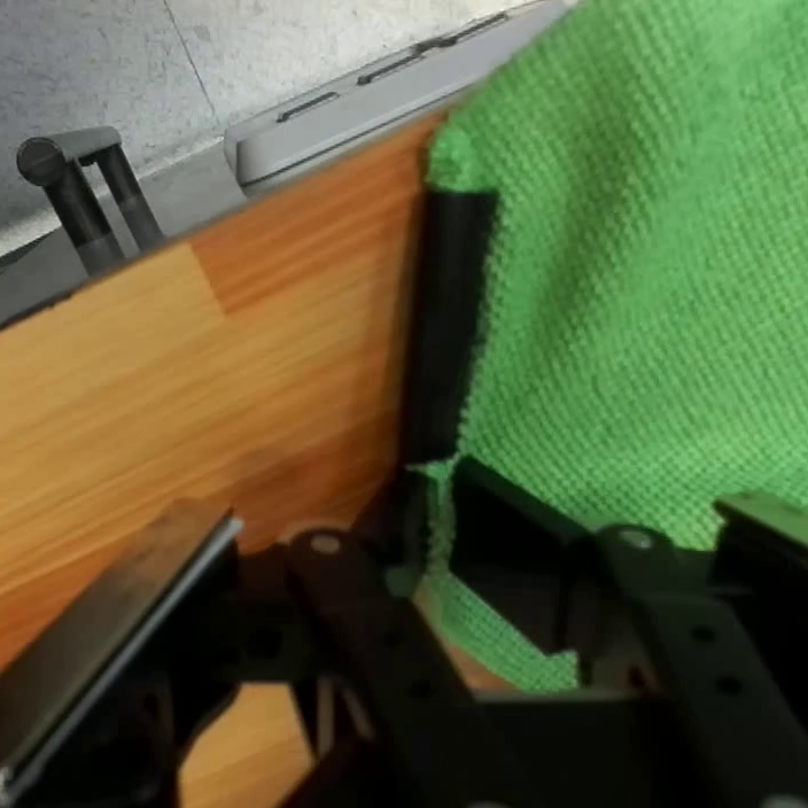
Based on this photo, what's the distance between the cloth at pixel x=771, y=287 and the black tape strip at pixel x=450, y=321? Roughly is fine. Don't use digits.
two inches
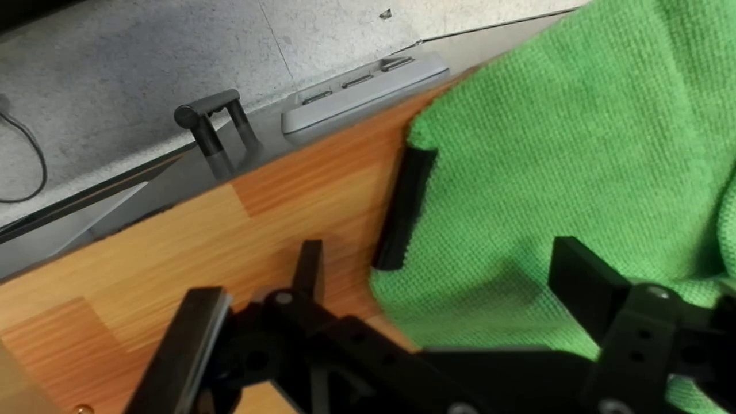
Based on this photo, what's the distance between the cloth at pixel x=518, y=173 and the black handle at pixel x=206, y=126? Roughly is fine. Don't use digits.
nine inches
